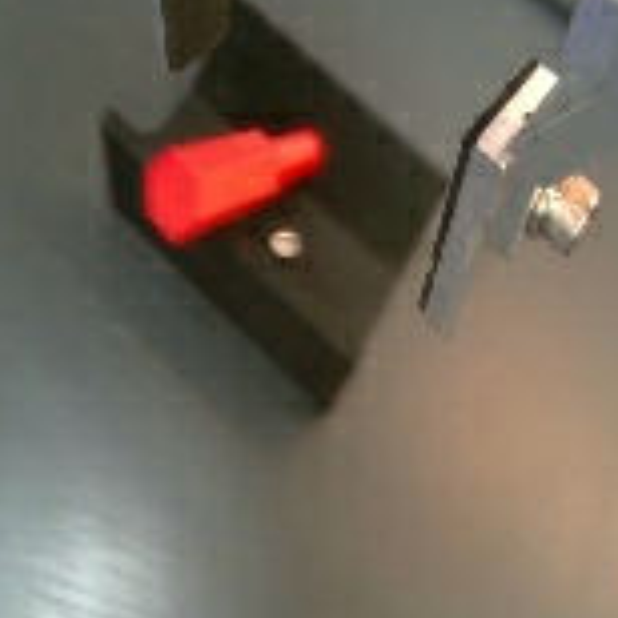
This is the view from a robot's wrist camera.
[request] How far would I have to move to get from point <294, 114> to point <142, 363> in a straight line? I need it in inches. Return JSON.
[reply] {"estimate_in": 4.2}
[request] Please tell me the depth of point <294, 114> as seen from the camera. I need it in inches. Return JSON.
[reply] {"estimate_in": 11.1}
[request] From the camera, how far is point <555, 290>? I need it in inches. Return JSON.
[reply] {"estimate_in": 12.2}
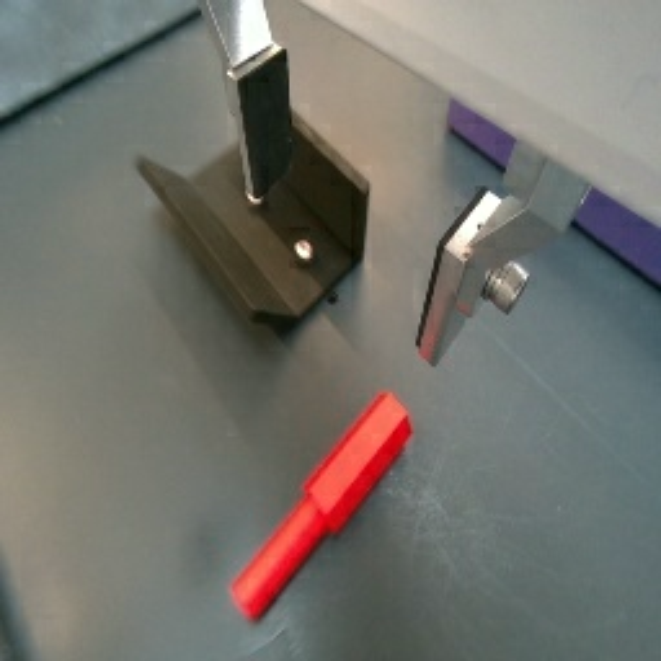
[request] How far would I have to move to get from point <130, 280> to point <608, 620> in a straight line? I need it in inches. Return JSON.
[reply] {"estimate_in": 11.5}
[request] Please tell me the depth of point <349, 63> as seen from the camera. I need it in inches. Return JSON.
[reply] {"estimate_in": 13.8}
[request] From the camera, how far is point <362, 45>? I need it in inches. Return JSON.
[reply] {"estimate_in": 14.3}
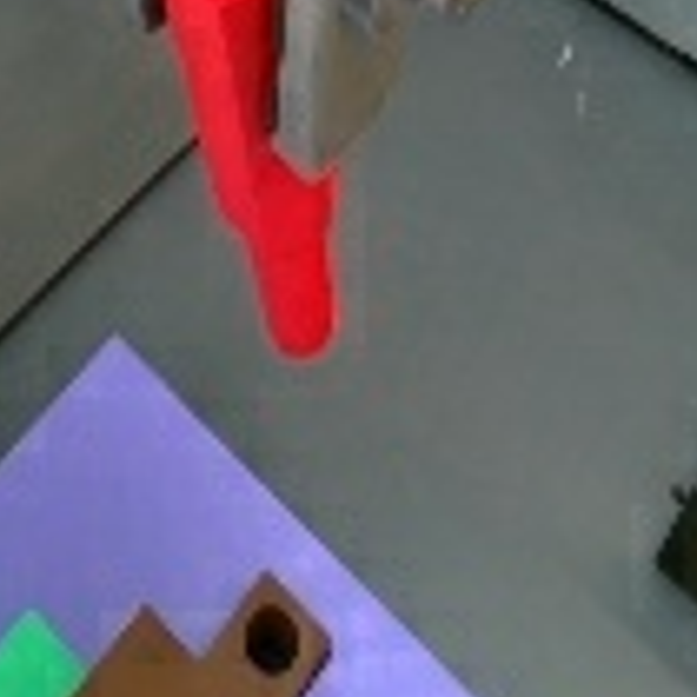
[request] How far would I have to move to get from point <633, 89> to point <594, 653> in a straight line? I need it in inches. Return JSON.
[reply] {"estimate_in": 10.6}
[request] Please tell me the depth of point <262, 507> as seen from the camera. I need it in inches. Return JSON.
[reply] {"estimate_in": 15.8}
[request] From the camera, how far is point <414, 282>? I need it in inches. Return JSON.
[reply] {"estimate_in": 21.0}
